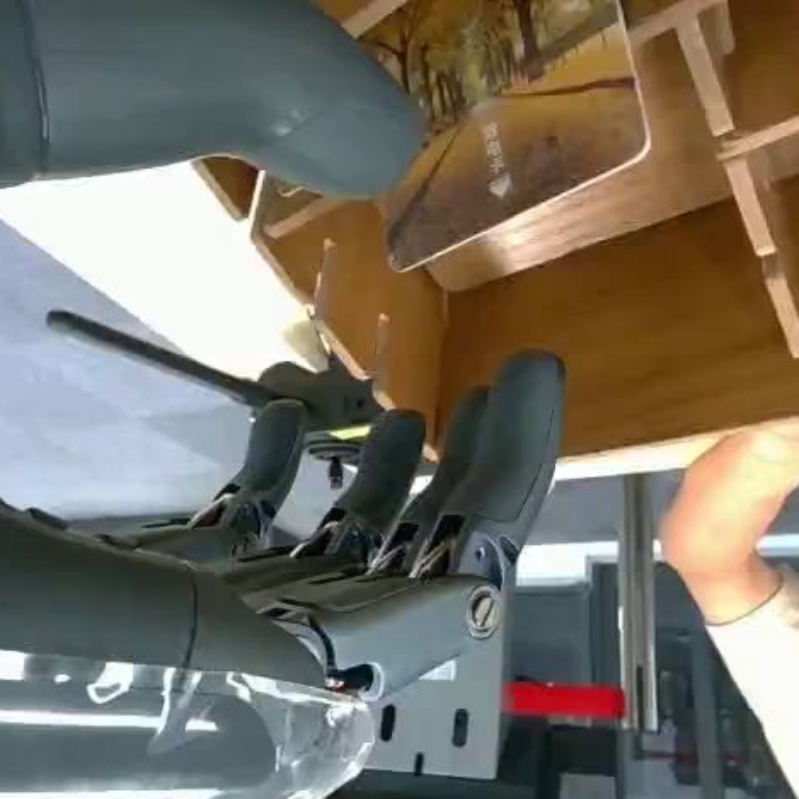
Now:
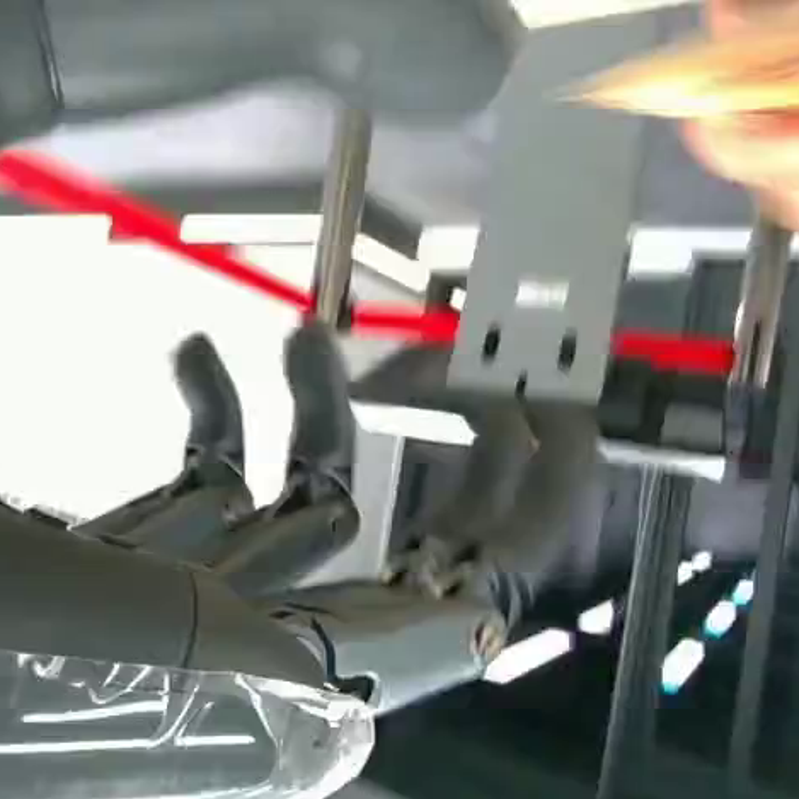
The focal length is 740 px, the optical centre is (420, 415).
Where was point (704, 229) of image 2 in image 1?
[593, 542]
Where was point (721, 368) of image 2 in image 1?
[614, 715]
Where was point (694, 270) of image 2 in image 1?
[591, 573]
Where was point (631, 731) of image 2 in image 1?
out of view
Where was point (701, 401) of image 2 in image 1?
[594, 763]
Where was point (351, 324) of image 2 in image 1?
hidden
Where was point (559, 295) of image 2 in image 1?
[449, 669]
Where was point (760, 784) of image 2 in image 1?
out of view
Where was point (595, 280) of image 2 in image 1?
[480, 652]
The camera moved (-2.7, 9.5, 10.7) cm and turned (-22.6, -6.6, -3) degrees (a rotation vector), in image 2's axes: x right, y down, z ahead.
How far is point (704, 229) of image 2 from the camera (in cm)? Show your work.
Same point in image 1: (593, 542)
Lens distortion: small
With the camera's turn undone = (593, 542) rotated by (22.6, 6.6, 3) degrees = (689, 257)
Parallax in y = 257 - 229 = 28 px
Pixels from centre = 257 - 415 = -158 px
Depth = (focal length × move down - pixels from centre × move ahead) / parallax = (740 × 9.5 - (-158) × 10.7) / 28 = (7030 - (-1690.6)) / 28 = 8720.6 / 28 = 311.4 cm
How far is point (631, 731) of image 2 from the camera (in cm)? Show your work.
Same point in image 1: out of view, so can't triangulate
Depth by eye ≈ 322.3 cm
